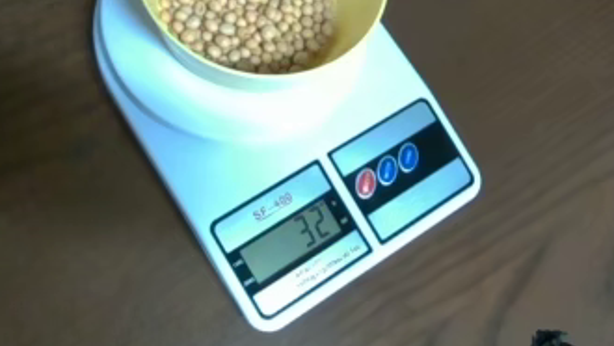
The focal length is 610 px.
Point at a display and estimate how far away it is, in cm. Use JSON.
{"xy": [309, 227], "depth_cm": 30.8}
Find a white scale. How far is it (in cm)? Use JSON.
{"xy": [313, 177], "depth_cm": 31.3}
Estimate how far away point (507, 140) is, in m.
0.358
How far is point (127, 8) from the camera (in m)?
0.303
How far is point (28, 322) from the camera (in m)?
0.296
